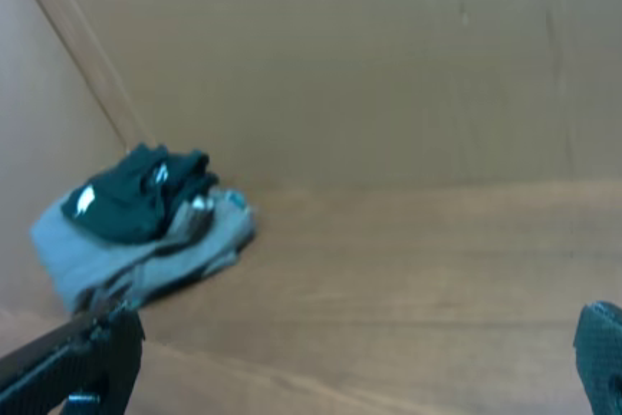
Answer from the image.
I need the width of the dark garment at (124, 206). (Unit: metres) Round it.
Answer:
I'd say 0.19 metres.
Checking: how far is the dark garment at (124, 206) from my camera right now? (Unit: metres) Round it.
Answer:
0.67 metres, roughly.
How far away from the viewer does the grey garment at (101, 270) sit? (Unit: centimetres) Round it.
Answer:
Depth: 62 centimetres.
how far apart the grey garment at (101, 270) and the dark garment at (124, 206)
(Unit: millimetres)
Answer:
Somewhere around 94 millimetres.
